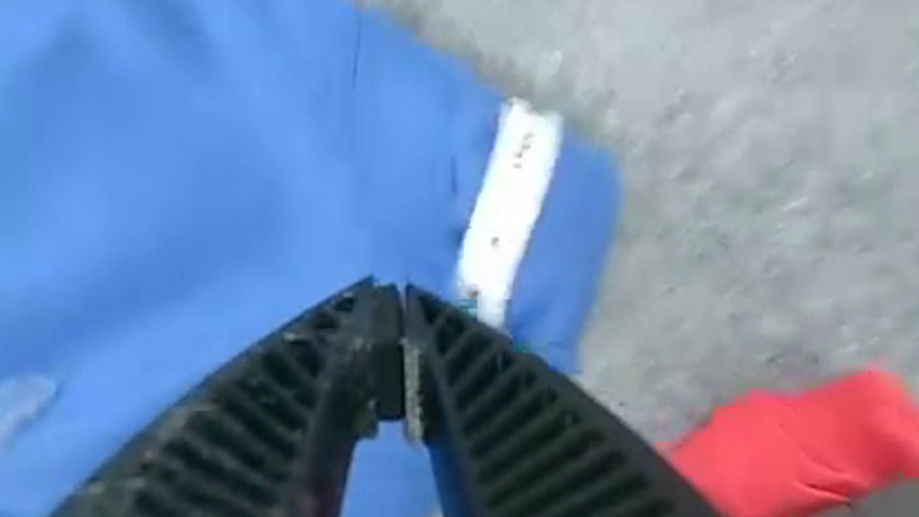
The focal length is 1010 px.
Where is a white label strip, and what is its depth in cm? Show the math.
Position in the image: (505, 205)
Edges: (475, 203), (535, 221)
Apparent size = √((535 - 475)² + (221 - 203)²) = 63 px
True size ≈ 1.4 cm
Distance from the camera = focal length × true size / apparent size = 1010 × 1.4 / 63 = 22.4 cm
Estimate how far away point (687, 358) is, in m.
0.239
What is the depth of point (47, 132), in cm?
19.4
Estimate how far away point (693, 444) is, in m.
0.222
